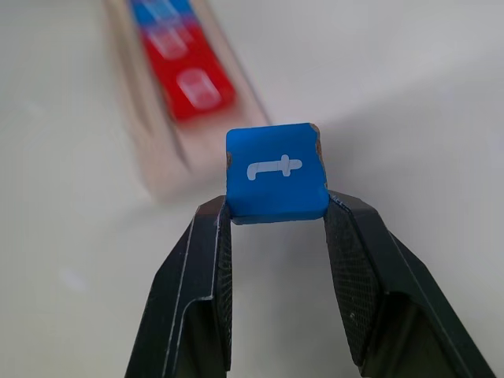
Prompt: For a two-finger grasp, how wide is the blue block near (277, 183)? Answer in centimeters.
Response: 3.1

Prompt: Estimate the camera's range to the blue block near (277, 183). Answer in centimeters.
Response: 9.7

